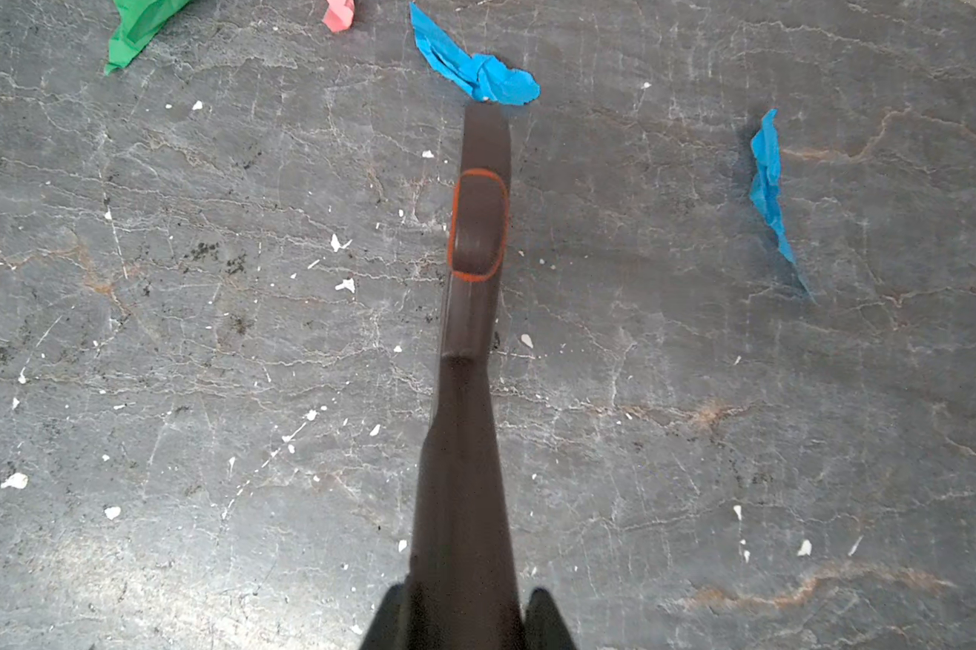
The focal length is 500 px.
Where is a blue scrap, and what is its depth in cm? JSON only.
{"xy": [486, 79], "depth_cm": 30.3}
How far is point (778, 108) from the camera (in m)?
0.334
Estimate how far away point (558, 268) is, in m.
0.306
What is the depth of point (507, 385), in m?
0.295
